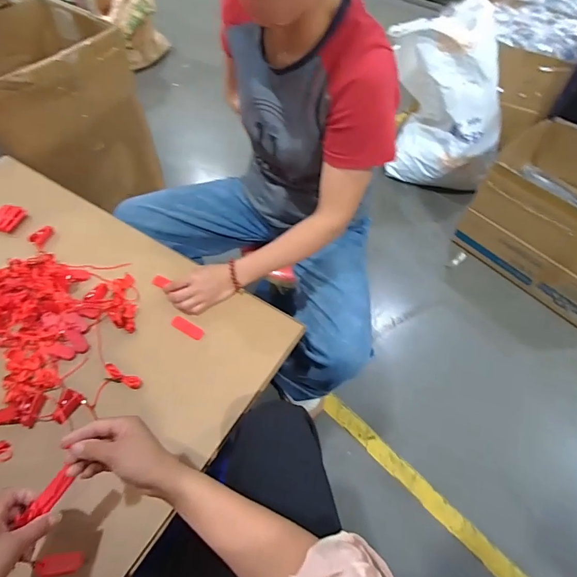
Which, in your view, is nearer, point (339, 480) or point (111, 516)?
point (111, 516)

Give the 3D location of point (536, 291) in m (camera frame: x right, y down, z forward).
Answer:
(0.762, 0.008, 1.235)

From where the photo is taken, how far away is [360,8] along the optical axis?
55.6 centimetres

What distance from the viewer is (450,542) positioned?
88.5 cm

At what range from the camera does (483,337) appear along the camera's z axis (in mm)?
1164

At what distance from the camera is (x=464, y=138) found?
1322 millimetres

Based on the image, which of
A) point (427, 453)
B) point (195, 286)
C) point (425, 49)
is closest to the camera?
point (195, 286)

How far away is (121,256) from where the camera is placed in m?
0.769

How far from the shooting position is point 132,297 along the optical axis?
0.725m

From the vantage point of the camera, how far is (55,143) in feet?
3.189

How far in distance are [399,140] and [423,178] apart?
202 millimetres

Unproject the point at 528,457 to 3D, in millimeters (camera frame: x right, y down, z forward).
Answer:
(617, 435, 1049)

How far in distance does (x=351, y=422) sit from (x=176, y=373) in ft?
1.825

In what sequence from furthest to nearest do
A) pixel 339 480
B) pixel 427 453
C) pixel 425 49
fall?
pixel 425 49, pixel 427 453, pixel 339 480

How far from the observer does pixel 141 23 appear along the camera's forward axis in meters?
1.918

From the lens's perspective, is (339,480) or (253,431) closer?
(253,431)

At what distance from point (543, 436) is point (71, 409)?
3.669 feet

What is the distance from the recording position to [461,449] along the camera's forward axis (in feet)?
3.525

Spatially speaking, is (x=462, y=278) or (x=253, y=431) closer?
(x=253, y=431)

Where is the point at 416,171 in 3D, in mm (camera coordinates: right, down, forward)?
(479, -439, 1488)

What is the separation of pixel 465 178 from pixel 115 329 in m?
1.310

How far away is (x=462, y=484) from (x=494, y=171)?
2.887ft

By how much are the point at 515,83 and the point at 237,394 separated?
145.7 cm
